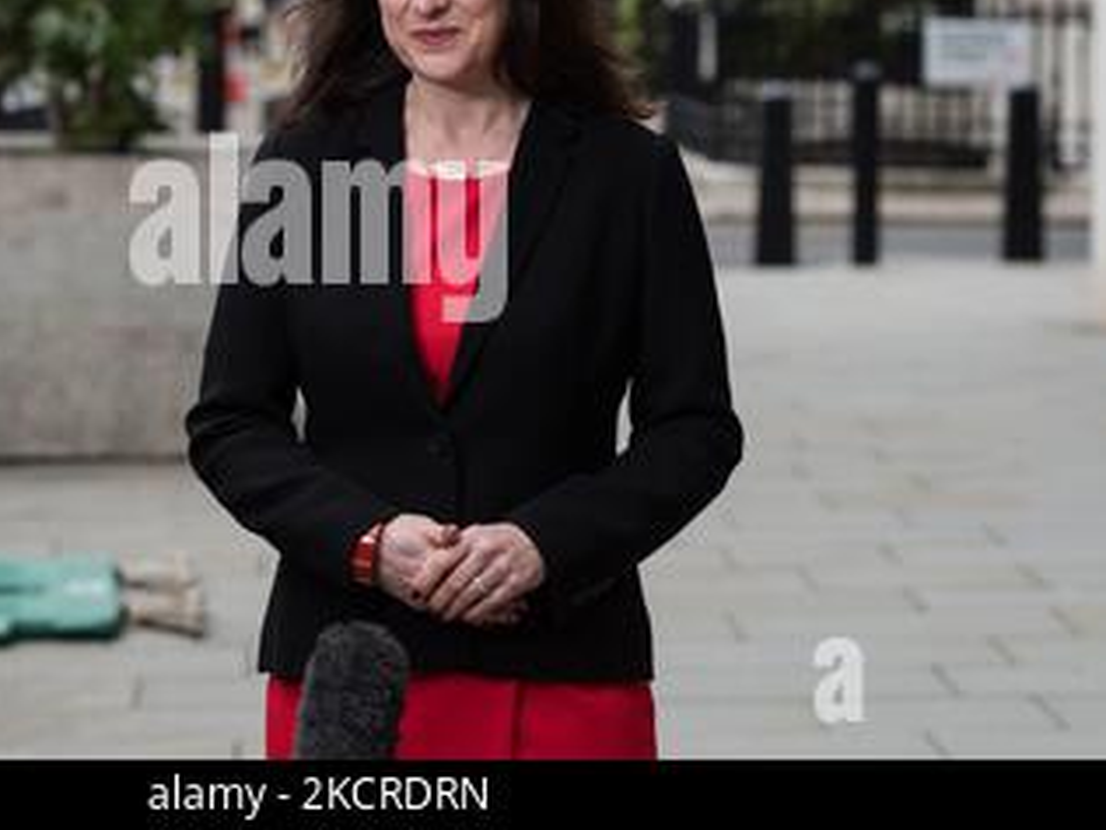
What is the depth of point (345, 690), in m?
3.053
